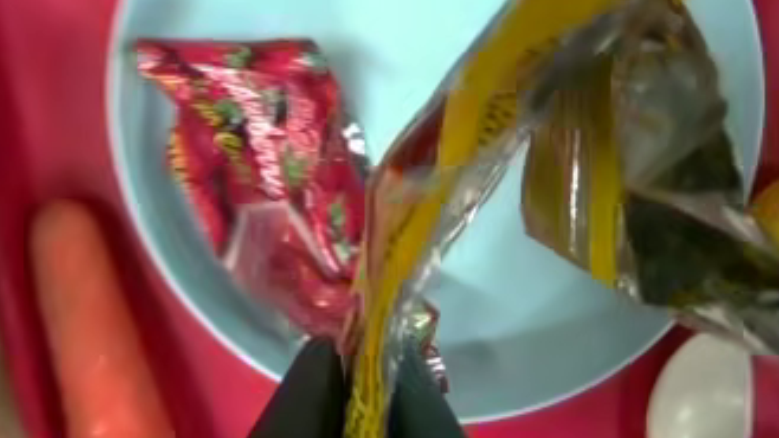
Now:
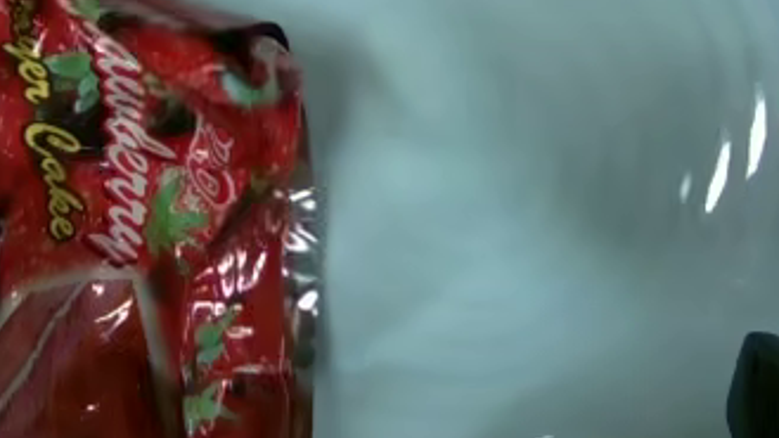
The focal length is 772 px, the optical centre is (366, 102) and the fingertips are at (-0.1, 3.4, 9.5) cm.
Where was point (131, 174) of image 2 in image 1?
[266, 150]
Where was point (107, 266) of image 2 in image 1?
[270, 201]
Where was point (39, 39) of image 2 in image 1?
[205, 97]
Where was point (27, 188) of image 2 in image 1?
[226, 166]
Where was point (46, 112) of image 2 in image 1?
[222, 127]
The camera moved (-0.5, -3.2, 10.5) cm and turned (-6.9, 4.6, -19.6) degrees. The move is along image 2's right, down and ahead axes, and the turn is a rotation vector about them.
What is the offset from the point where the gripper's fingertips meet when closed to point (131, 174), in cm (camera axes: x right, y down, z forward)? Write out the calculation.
In image 1: (266, 150)
Lens distortion: small
Corrected for the turn = (266, 150) rotated by (6.9, -4.6, 19.6) degrees = (208, 11)
Disparity in y = 11 - 174 = -163 px
Pixels from centre = 11 - 102 = -91 px
Depth = (focal length × move down - pixels from centre × move ahead) / disparity = (772 × (-3.2) - (-91) × 10.5) / (-163) = (-2470.4 - (-955.5)) / (-163) = -1514.9 / (-163) = 9.3 cm
Right of the camera = (x - centre x) × depth / focal length = (131 - 366) × 9.3 / 772 = -2.8 cm
Down from the camera = (y - centre y) × depth / focal length = (174 - 102) × 9.3 / 772 = 0.9 cm
From the fingertips = (right, down, depth) - fingertips = (-2.8, 0.9, 9.3) - (-0.1, 3.4, 9.5) = (-2.7, -2.5, -0.2) cm
Between the fingers? no
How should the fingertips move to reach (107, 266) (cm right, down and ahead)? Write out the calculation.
In image 1: (270, 201)
Lens distortion: small
Corrected for the turn = (270, 201) rotated by (6.9, -4.6, 19.6) degrees = (196, 61)
Disparity in y = 61 - 266 = -205 px
Pixels from centre = 61 - 102 = -41 px
Depth = (focal length × move down - pixels from centre × move ahead) / disparity = (772 × (-3.2) - (-41) × 10.5) / (-205) = (-2470.4 - (-430.5)) / (-205) = -2039.9 / (-205) = 10.0 cm
Right of the camera = (x - centre x) × depth / focal length = (107 - 366) × 10.0 / 772 = -3.4 cm
Down from the camera = (y - centre y) × depth / focal length = (266 - 102) × 10.0 / 772 = 2.1 cm
From the fingertips = (right, down, depth) - fingertips = (-3.4, 2.1, 10.0) - (-0.1, 3.4, 9.5) = (-3.3, -1.3, 0.5) cm
Between the fingers? maybe
